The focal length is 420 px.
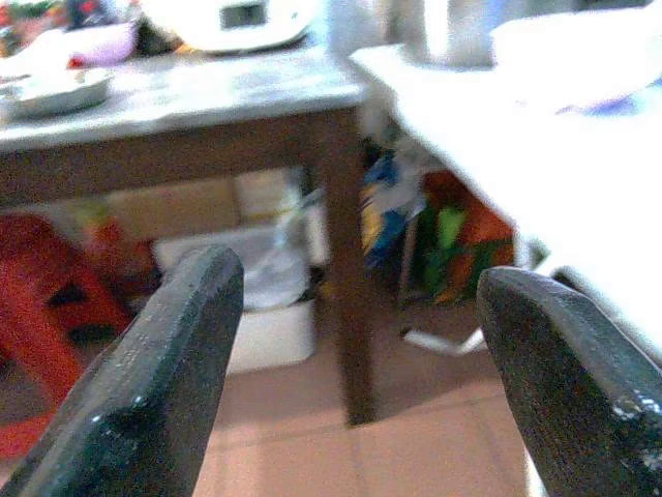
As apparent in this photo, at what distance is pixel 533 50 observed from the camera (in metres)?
0.326

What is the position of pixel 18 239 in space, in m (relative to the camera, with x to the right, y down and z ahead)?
(-0.623, -0.013, 0.823)

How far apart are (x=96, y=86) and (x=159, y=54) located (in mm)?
466

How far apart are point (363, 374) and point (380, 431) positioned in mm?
175

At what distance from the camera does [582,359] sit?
6.4 centimetres

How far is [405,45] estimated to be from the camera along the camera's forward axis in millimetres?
597

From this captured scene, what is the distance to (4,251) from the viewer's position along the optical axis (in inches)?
31.20

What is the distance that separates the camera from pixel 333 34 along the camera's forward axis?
1.112 metres

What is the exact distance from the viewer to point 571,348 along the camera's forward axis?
0.218 ft

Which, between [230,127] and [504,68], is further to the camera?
[230,127]

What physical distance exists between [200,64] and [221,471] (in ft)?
2.661

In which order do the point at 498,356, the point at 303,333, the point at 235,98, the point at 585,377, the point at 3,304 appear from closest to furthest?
the point at 585,377 < the point at 498,356 < the point at 235,98 < the point at 3,304 < the point at 303,333

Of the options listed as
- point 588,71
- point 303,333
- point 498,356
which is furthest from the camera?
point 303,333

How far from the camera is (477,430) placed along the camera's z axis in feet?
2.934

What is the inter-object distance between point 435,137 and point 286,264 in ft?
2.045

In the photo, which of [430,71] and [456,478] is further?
[456,478]

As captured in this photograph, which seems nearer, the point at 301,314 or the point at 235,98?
the point at 235,98

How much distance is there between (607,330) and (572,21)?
0.451 m

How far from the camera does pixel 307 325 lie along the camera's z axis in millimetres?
1027

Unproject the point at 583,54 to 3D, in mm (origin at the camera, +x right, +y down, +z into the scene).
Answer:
(183, -140, 304)

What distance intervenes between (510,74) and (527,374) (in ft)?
1.156

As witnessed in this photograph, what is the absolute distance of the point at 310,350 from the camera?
1.094m

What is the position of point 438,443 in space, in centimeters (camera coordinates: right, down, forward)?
(22.0, 41.6, 87.9)
